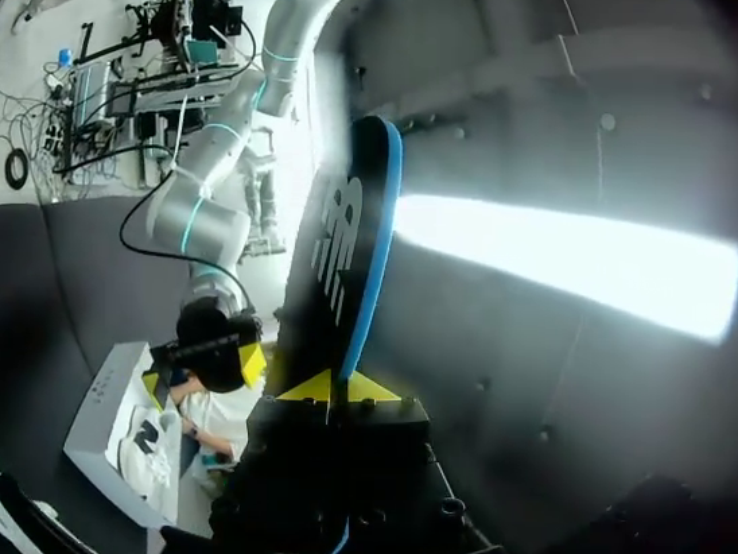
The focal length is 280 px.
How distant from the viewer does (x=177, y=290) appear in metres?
1.200

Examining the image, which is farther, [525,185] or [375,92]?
[375,92]

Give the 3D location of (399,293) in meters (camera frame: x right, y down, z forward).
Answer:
(0.476, 0.254, 4.473)

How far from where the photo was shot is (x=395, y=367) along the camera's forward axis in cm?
463.4

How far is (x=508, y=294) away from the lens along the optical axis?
244.3cm

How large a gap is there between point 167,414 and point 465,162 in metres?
2.898

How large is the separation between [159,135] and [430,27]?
3.266 m

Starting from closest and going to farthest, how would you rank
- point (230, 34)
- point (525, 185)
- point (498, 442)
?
point (525, 185) → point (498, 442) → point (230, 34)

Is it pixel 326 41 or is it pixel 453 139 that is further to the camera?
pixel 326 41

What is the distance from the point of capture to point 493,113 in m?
2.015

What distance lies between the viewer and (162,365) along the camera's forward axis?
223mm

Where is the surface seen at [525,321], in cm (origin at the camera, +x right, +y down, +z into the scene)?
(141.8, 40.6, 226.7)

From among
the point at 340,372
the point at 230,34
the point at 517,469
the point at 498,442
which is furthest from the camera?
the point at 230,34

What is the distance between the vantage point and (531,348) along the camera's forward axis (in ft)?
7.248

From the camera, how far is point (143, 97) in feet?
3.809

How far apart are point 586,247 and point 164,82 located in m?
2.845

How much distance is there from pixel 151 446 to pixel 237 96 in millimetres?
817

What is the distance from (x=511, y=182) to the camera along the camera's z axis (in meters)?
2.093

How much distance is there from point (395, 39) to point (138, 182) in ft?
12.282

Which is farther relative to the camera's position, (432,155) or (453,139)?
(432,155)

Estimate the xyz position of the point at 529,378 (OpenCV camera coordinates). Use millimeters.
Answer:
(1504, 936, 2216)

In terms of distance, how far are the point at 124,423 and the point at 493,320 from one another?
289.3 centimetres

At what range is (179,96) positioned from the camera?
1299mm
